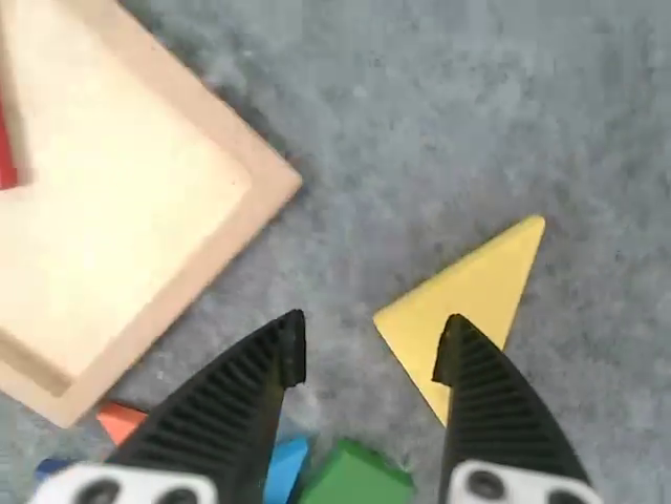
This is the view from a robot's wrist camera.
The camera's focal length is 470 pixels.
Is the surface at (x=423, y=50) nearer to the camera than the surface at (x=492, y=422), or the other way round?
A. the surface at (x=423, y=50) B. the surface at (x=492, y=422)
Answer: B
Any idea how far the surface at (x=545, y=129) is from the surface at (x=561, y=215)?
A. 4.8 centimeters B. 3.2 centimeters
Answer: B
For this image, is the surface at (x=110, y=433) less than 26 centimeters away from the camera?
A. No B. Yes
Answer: B
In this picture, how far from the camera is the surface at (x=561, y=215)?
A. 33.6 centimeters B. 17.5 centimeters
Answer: B
